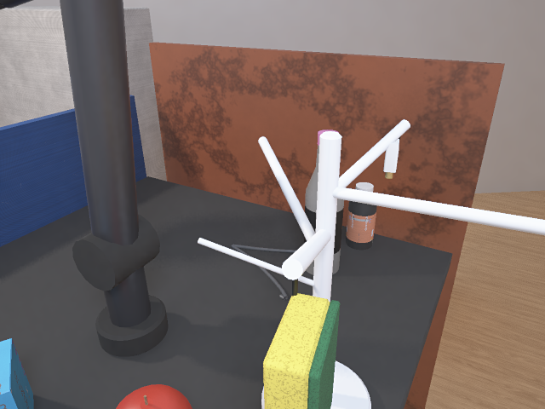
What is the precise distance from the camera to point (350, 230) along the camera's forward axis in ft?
2.442

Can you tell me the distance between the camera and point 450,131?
729 millimetres

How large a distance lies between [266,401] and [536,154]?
11.170 ft

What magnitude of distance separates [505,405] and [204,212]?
1.380 m

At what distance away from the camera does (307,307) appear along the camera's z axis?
0.256m

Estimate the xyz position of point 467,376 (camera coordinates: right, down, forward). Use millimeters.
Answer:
(762, 672, 1643)

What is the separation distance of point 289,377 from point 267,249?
0.528 m

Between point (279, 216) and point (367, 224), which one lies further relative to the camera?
point (279, 216)

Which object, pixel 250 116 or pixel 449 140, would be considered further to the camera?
pixel 250 116

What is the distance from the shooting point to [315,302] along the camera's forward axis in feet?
0.851

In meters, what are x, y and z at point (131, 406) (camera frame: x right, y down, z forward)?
(-0.129, 0.185, 0.385)

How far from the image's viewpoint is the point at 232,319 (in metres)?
0.592

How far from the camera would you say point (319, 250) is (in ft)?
0.999

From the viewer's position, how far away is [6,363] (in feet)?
1.357

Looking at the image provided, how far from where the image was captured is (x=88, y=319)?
59.4cm

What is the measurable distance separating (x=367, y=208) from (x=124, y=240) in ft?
1.335

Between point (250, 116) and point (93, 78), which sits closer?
point (93, 78)
